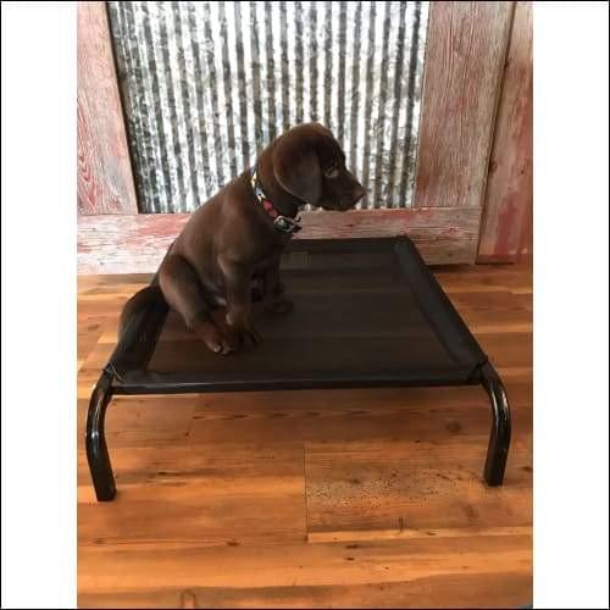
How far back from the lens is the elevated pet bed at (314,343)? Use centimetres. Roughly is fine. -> 134 cm
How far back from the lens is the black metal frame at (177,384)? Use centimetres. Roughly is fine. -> 122 cm
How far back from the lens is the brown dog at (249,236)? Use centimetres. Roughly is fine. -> 131 cm
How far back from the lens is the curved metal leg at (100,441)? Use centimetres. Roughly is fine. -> 120 cm
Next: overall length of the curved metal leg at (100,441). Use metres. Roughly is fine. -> 0.19 m
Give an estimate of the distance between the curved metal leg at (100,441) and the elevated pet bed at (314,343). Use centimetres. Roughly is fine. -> 38 cm
